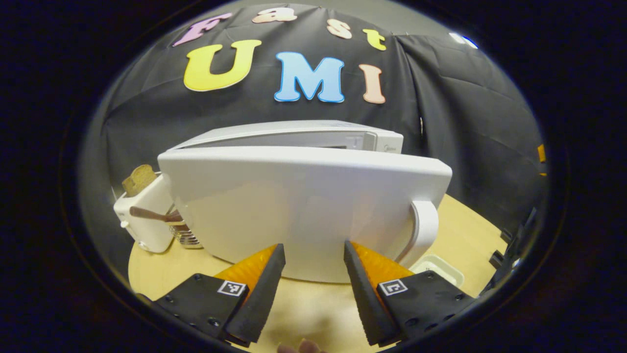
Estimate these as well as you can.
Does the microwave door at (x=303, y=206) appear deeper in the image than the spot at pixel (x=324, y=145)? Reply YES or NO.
NO

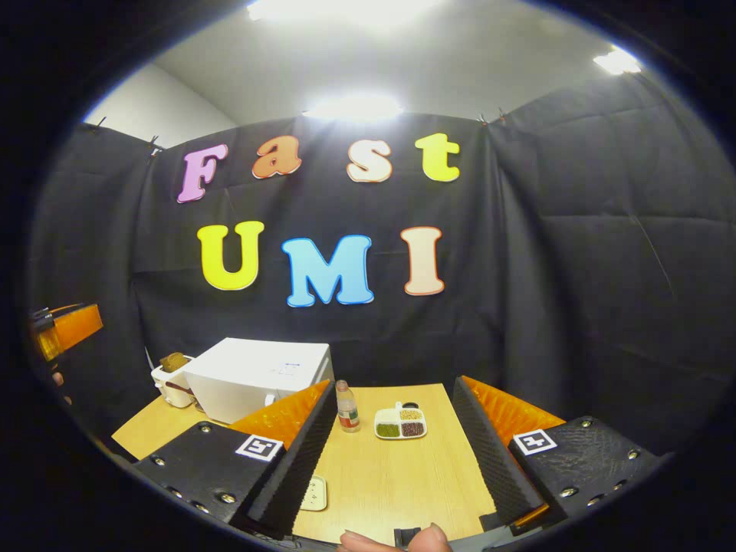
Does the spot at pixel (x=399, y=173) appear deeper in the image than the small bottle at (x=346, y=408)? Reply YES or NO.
YES

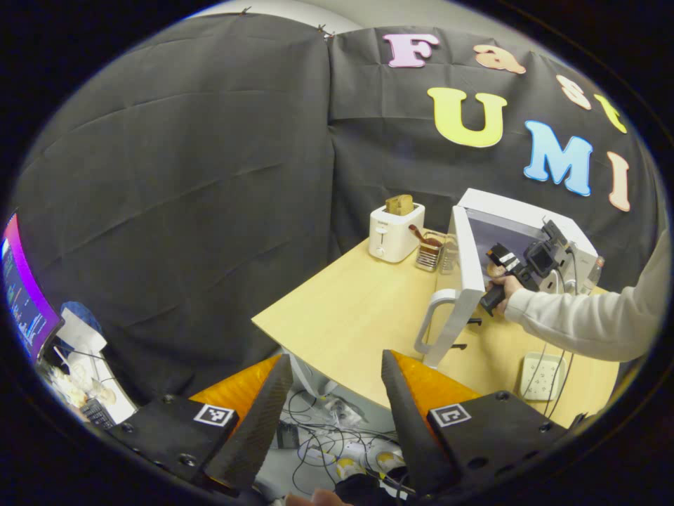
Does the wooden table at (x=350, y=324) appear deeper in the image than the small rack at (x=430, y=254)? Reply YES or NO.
NO

